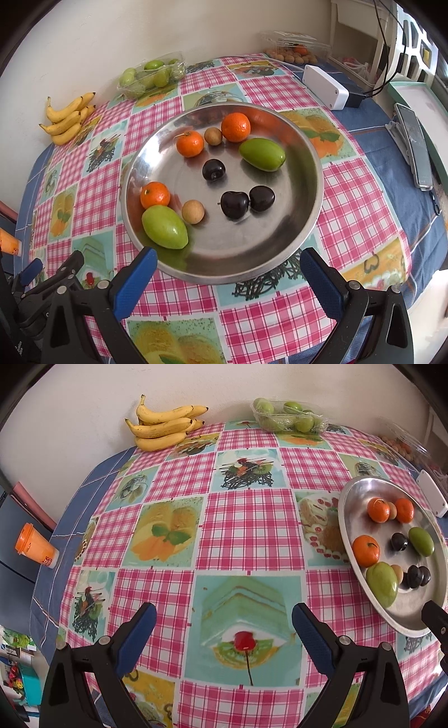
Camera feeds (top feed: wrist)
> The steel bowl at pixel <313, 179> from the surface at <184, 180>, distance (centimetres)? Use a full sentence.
The surface at <184, 180> lies at a distance from the steel bowl at pixel <313, 179> of about 15.4 cm.
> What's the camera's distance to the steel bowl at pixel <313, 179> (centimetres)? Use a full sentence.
Seen from the camera, the steel bowl at pixel <313, 179> lies at a depth of 16.2 cm.
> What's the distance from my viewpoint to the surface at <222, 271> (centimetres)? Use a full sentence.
In this image, the depth of the surface at <222, 271> is roughly 14.2 cm.
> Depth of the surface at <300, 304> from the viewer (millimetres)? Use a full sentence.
Seen from the camera, the surface at <300, 304> lies at a depth of 134 mm.
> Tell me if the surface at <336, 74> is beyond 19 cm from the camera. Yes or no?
yes
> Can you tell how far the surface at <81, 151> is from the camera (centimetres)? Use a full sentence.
The distance from the camera to the surface at <81, 151> is 29.8 cm.
